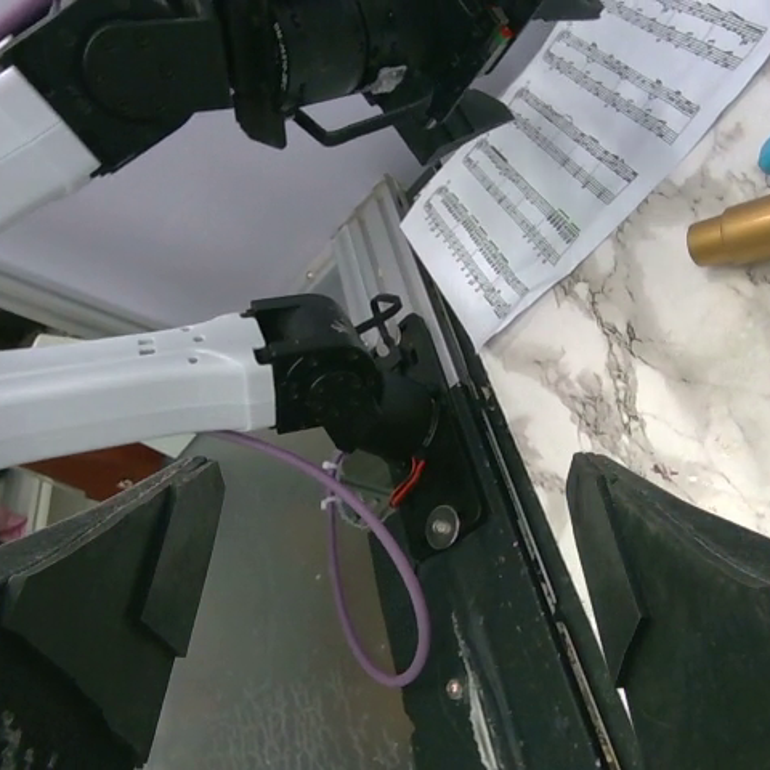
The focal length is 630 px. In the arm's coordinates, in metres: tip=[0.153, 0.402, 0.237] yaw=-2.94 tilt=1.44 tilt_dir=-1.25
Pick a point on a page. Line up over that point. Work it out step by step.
Page: at (624, 89)
Where the gripper would land: (745, 600)
Offset right in the image ≈ 0.014 m, after correcting for the viewing angle (in raw pixels, the point is left of the landing spot)
Offset up in the image ≈ 0.345 m
Image right, in the arm's axes = (cos(yaw), sin(yaw)) = (cos(-2.94), sin(-2.94)) = (-0.980, -0.200)
Image up, in the arm's axes = (-sin(yaw), cos(yaw)) = (0.200, -0.980)
Move = offset right · image right + offset up · image up = 0.014 · (-0.980, -0.200) + 0.345 · (0.200, -0.980) = (0.055, -0.341) m
Goal = tip + move = (0.153, 0.402) + (0.055, -0.341) = (0.208, 0.061) m
Distance to move = √(0.055² + (-0.341)²) = 0.345 m
Already lined up (within 0.02 m)? 0.345 ≥ 0.02, so no
